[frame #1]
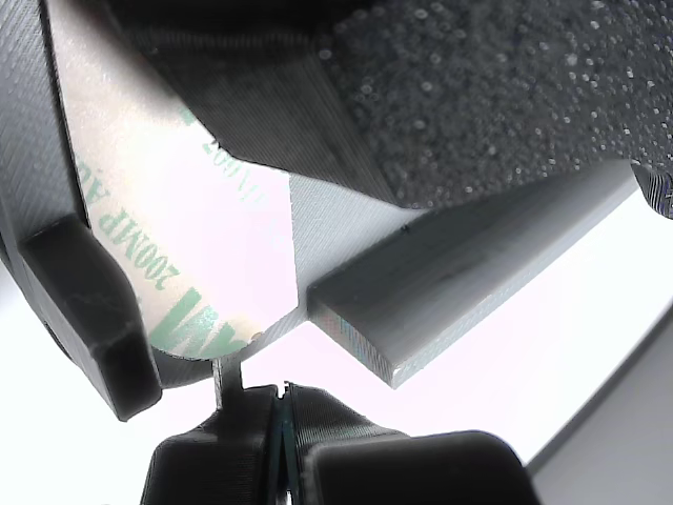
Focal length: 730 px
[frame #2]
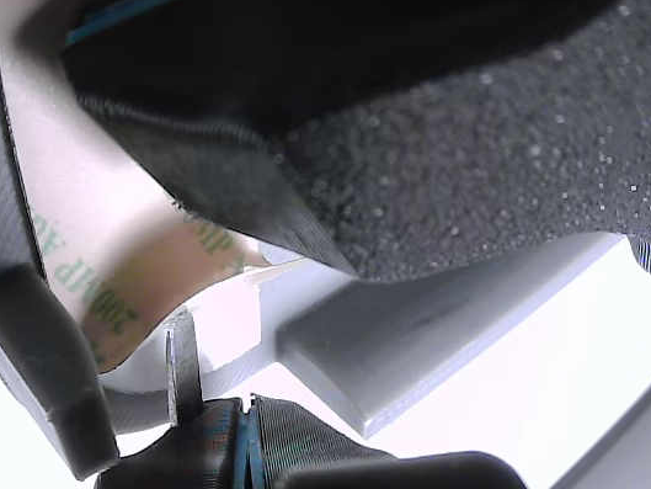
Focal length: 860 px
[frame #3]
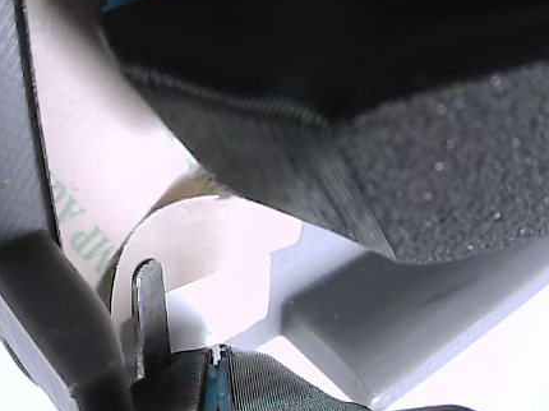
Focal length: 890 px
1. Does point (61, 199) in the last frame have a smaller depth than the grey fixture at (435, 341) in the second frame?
yes
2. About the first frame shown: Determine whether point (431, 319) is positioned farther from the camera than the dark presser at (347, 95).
yes
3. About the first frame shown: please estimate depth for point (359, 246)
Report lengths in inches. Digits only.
5.0
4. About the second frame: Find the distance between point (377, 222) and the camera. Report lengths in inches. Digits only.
2.8
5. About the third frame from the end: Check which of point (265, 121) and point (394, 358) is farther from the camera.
point (394, 358)
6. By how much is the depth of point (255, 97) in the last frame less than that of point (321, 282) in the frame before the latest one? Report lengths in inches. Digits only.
2.7
